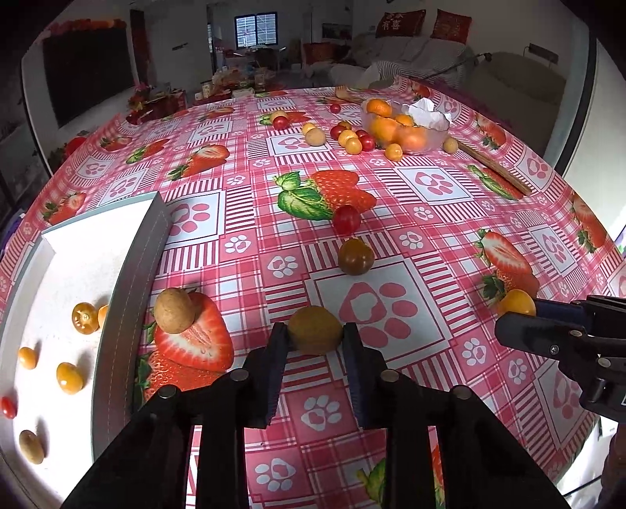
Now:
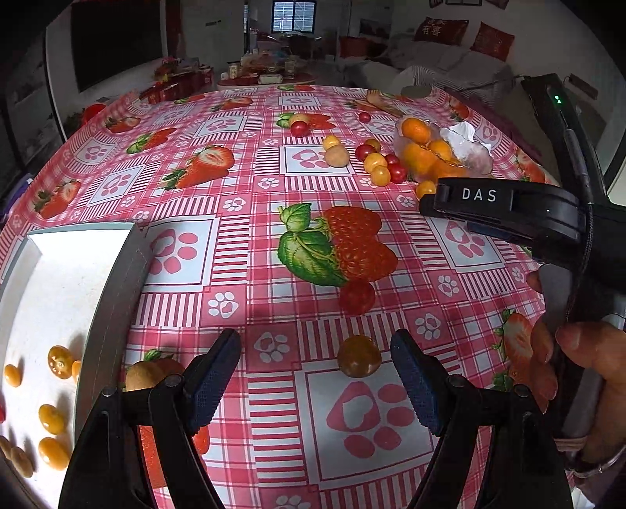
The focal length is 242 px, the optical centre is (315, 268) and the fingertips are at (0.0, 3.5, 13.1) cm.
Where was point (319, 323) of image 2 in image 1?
[319, 244]
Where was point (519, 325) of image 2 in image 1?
[497, 241]
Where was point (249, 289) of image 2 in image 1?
[258, 230]
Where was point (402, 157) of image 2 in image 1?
[370, 130]
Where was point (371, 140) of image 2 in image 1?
[342, 122]
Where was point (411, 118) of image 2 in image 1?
[374, 99]
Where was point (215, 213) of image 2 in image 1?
[220, 188]
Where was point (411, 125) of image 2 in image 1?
[374, 104]
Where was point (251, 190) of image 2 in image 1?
[248, 169]
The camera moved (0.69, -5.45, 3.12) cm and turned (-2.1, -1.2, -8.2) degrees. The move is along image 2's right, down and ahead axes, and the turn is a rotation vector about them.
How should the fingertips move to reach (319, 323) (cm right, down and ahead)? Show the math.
Same point in image 1: (319, 244)
Lens distortion: small
With the camera's turn undone = (319, 244) rotated by (2.1, 1.2, 8.2) degrees = (328, 236)
Parallax in y = 236 − 323 = -87 px
Pixels from centre = 236 − 268 = -32 px
Depth = (focal length × move down − pixels from centre × move ahead) / parallax = (242 × (-5.45) − (-32) × 3.12) / (-87) = (-1318.9 − (-99.84)) / (-87) = -1219.06 / (-87) = 14.0 cm
Right of the camera = (x − centre x) × depth / focal length = (319 − 315) × 14.0 / 242 = 0.2 cm
Down from the camera = (y − centre y) × depth / focal length = (323 − 268) × 14.0 / 242 = 3.2 cm
Offset = (right, down, depth) − fingertips = (0.2, 3.2, 14.0) − (0.0, 3.5, 13.1) = (0.2, -0.3, 0.9) cm
Would closing now pinch that exact spot? maybe
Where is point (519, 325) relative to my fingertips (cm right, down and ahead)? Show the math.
Same point in image 1: (497, 241)
Lens distortion: too large to triangulate
Estimated depth ≈ 14.3 cm
Right of the camera ≈ 16.9 cm
Down from the camera ≈ 4.8 cm
Offset = (right, down, depth) − fingertips = (16.9, 4.8, 14.3) − (0.0, 3.5, 13.1) = (16.9, 1.3, 1.2) cm
Would closing now pinch that exact spot? no
